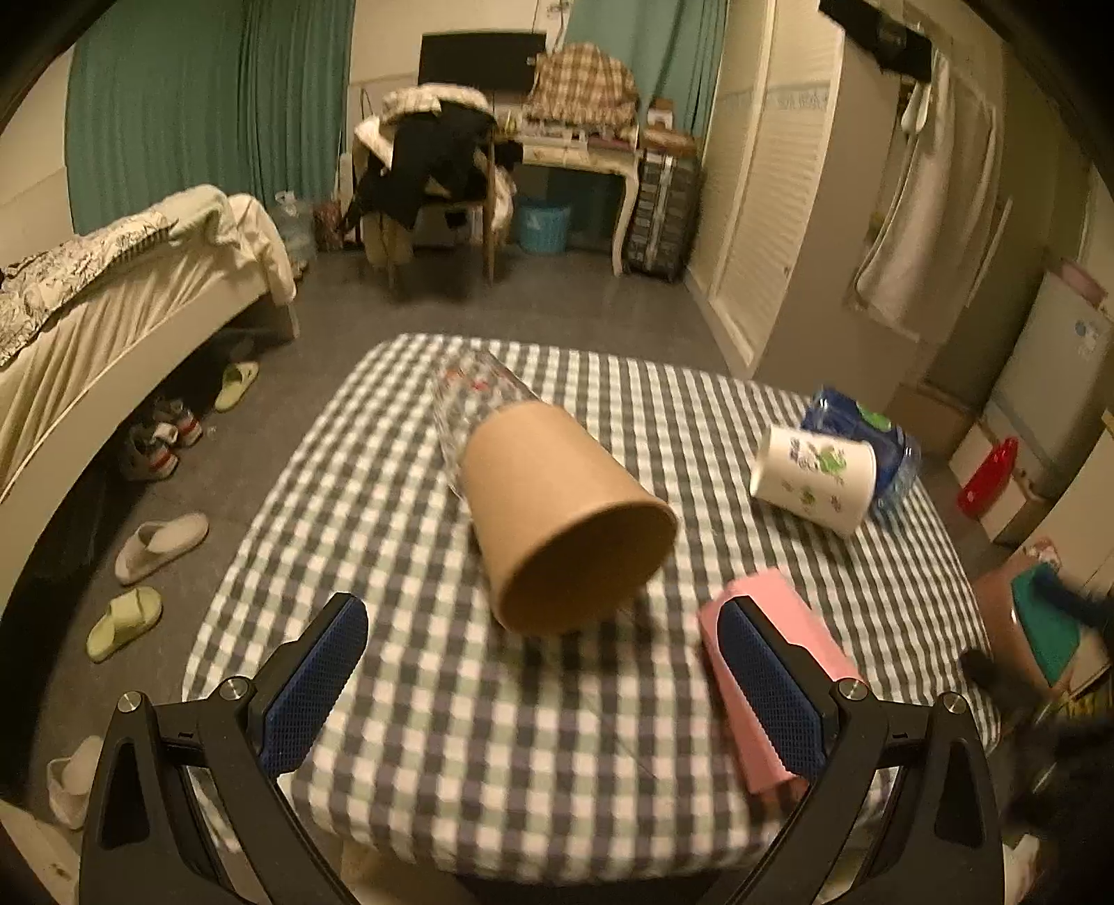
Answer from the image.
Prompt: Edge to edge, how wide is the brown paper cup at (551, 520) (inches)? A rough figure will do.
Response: 3 inches.

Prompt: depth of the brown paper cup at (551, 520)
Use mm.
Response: 154 millimetres.

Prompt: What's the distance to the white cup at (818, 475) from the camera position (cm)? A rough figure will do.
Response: 24 centimetres.

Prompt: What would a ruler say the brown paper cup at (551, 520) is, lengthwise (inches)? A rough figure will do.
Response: 4 inches.

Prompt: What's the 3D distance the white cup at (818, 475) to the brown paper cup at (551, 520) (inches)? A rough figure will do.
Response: 8 inches.

